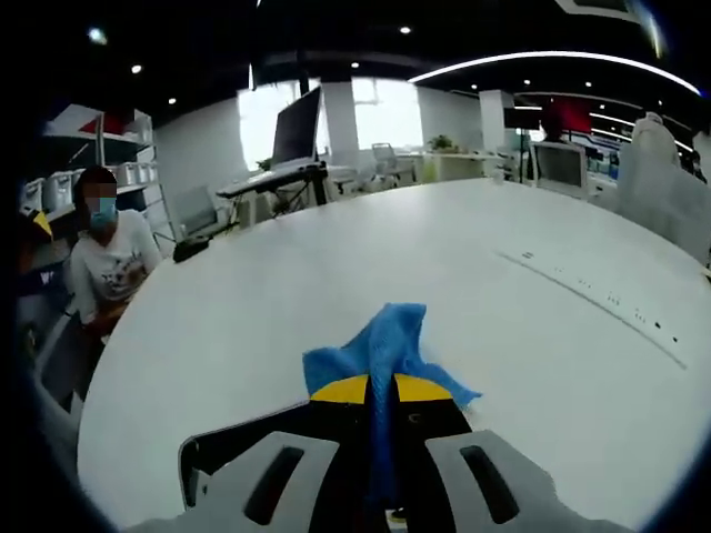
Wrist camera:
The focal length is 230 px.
Looking at point (182, 168) and point (380, 252), what sits nearer the lens is point (380, 252).
Taking depth into account, point (568, 217) and point (430, 318) are 0.470 m apart.
From where the picture was taken, point (329, 93) is about 3.640 m away.
As far as I can tell, point (430, 318) is 0.183 m from the camera.
The estimated distance from point (182, 168) to point (371, 172) is 3.750 m.
